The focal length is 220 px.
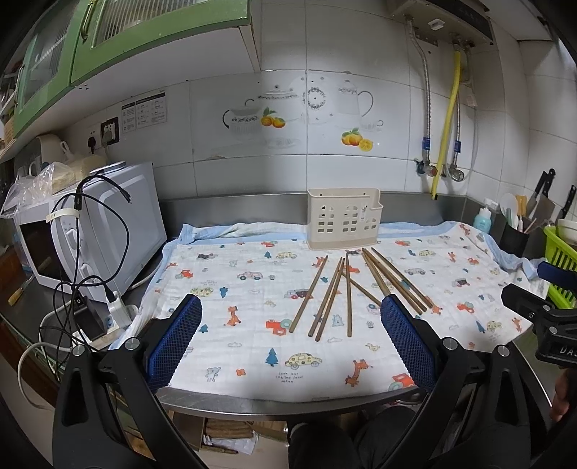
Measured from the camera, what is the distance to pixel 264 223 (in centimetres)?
63.2

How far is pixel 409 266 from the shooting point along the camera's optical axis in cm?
47.7

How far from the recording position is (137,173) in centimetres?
43.3

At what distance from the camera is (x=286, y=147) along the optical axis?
588 millimetres

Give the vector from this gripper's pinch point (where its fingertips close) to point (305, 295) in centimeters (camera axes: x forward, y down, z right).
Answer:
(27.4, 8.1, 2.8)

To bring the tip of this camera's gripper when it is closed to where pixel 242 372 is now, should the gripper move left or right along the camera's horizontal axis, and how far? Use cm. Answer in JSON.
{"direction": "left", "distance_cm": 6.8}

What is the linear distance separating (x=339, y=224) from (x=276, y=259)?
0.173m

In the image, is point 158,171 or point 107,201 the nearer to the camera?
point 107,201

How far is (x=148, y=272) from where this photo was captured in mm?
468

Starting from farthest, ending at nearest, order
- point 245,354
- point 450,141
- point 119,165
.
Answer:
1. point 450,141
2. point 119,165
3. point 245,354

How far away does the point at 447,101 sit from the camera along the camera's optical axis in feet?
1.706

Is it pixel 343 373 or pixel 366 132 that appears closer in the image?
pixel 343 373

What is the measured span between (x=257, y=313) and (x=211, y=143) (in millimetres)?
469

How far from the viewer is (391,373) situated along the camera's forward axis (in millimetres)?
244

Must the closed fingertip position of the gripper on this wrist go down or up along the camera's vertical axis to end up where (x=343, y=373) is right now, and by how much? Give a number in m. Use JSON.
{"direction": "down", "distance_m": 0.158}

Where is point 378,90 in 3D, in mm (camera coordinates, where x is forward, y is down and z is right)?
(519, -421, 259)

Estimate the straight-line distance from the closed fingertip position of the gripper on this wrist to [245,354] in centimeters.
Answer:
22.3

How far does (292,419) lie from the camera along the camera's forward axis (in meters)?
0.209

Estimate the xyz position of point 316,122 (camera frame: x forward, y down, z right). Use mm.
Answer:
(561, -307, 70)

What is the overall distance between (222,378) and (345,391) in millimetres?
166

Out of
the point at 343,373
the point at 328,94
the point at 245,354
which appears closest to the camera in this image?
the point at 343,373

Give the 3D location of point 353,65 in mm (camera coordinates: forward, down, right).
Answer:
(483, -482, 179)

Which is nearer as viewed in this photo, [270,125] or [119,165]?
[119,165]

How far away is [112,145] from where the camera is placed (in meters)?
0.513

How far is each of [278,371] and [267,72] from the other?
2.187 feet

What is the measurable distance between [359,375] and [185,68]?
0.676 m

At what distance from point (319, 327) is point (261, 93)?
0.574 meters
